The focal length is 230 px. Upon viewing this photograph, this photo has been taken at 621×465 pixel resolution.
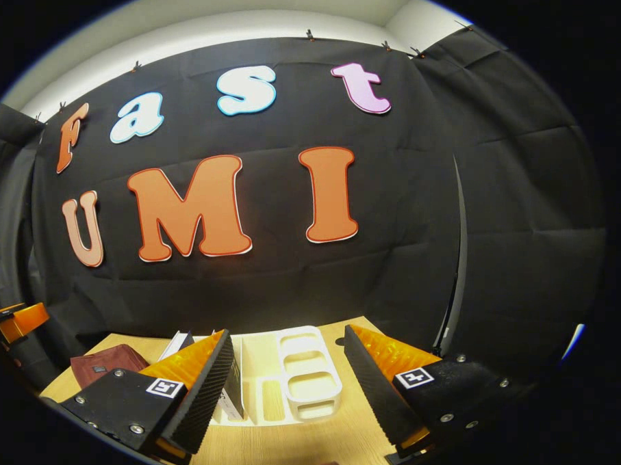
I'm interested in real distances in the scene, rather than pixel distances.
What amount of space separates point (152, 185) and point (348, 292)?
742mm

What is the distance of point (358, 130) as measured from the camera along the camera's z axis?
62.8 cm

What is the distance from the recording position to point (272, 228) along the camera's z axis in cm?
61.1

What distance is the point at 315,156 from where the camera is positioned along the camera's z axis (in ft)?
1.97

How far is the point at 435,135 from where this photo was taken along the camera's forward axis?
2.289 ft

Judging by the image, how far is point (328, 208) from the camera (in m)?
0.64

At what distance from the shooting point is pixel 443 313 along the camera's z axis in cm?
82.3

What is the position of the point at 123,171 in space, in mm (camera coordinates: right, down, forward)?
(-550, -217, 456)

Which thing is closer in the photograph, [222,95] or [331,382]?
[331,382]

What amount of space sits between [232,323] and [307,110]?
824 mm

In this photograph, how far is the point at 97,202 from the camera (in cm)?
43.7

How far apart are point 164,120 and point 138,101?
164 mm

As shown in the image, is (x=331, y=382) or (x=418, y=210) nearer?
(x=331, y=382)

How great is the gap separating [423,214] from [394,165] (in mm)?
221

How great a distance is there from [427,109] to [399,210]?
525 millimetres

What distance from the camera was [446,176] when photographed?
0.73m

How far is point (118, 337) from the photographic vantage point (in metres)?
0.54

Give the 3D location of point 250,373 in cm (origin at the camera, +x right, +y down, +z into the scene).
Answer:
(-14.0, 42.4, 45.0)

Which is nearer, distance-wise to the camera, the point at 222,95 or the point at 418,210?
the point at 222,95

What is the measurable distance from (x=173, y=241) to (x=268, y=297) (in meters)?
0.35

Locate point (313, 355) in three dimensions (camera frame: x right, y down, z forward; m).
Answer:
(0.017, 0.297, 0.401)
